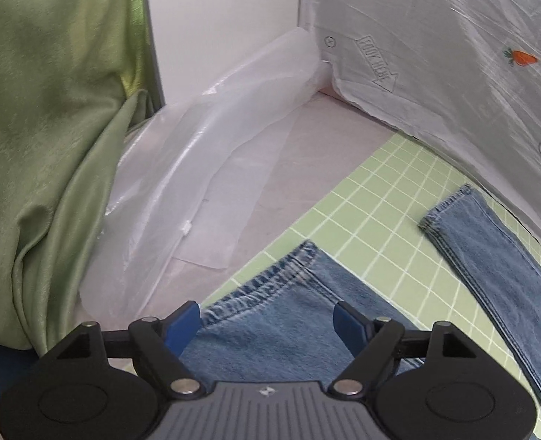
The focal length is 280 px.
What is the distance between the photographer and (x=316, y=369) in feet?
0.68

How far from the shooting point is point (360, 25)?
460mm

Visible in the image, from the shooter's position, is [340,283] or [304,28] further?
[304,28]

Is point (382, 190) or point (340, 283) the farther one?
point (382, 190)

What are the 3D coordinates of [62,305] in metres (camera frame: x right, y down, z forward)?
(-0.202, 0.079, 0.205)

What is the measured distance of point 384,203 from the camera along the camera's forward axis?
0.37 m

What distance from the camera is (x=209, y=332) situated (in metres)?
0.21

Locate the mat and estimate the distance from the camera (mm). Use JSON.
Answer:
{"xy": [377, 208], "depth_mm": 362}

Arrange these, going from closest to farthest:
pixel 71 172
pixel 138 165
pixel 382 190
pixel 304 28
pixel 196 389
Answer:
1. pixel 196 389
2. pixel 71 172
3. pixel 138 165
4. pixel 382 190
5. pixel 304 28

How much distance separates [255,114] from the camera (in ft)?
1.45

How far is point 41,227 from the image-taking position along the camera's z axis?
0.23m

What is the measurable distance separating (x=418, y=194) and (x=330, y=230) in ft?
0.65

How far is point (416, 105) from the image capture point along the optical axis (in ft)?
1.60

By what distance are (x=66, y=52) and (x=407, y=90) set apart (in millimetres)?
600

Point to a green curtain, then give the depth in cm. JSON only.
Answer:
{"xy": [45, 157], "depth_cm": 26.4}

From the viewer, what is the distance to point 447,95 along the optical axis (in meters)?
0.42

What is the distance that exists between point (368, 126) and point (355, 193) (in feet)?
0.80

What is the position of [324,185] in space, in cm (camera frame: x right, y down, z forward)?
(7.5, -4.9, 38.0)

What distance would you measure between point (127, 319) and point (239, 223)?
159 millimetres
